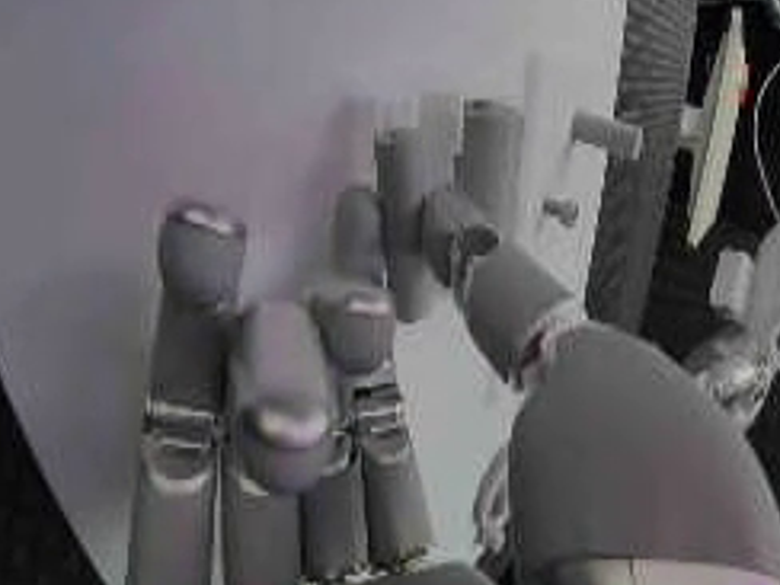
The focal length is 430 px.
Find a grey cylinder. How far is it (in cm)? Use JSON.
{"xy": [493, 129], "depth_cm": 14.9}
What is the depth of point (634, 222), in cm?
47.9
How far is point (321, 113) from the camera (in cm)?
12.3
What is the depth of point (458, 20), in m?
0.156
